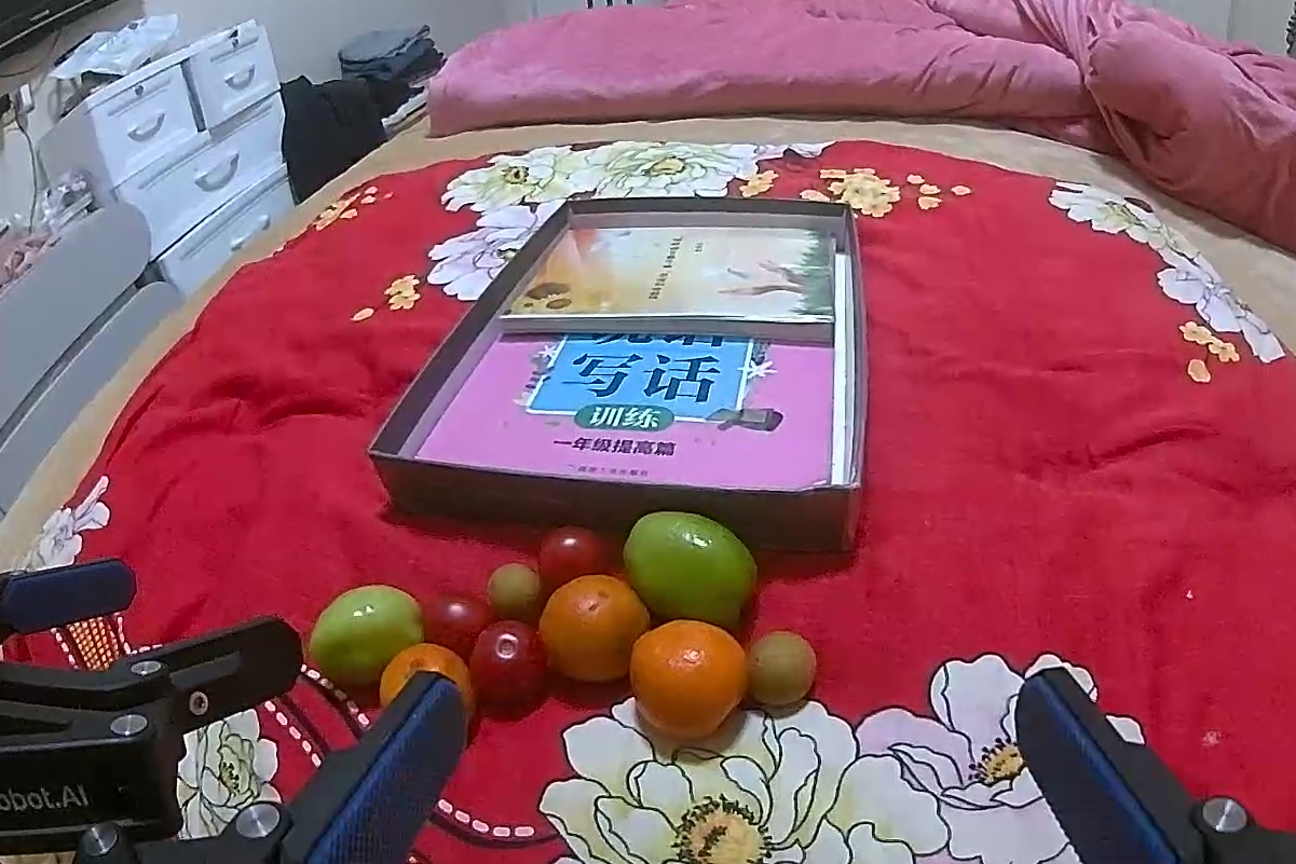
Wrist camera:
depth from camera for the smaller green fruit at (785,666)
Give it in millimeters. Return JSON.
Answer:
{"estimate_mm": 226}
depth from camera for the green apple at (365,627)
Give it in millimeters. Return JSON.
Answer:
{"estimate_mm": 225}
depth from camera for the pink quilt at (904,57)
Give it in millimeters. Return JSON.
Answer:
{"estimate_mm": 693}
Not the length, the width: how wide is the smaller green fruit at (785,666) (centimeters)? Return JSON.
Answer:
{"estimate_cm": 2.4}
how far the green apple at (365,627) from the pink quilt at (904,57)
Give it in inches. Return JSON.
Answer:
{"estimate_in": 32.9}
